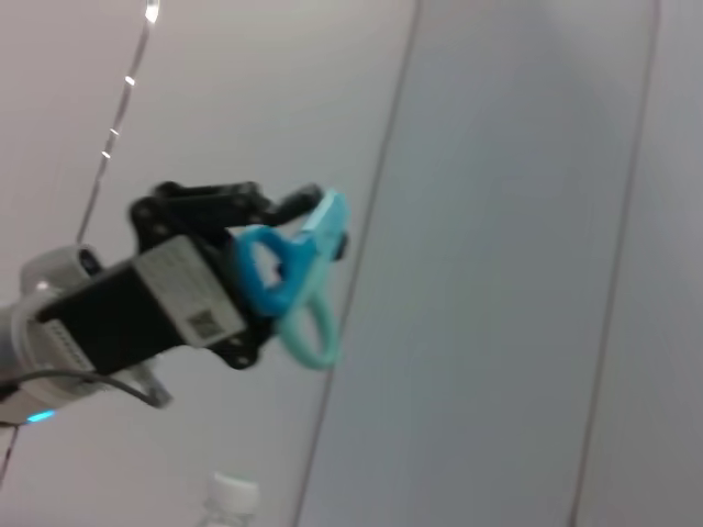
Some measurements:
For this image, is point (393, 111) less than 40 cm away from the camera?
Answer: Nope
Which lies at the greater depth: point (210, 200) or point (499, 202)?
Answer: point (499, 202)
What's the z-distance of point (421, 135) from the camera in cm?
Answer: 92.2
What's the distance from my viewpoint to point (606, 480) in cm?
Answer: 55.3
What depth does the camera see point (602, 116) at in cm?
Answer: 67.8
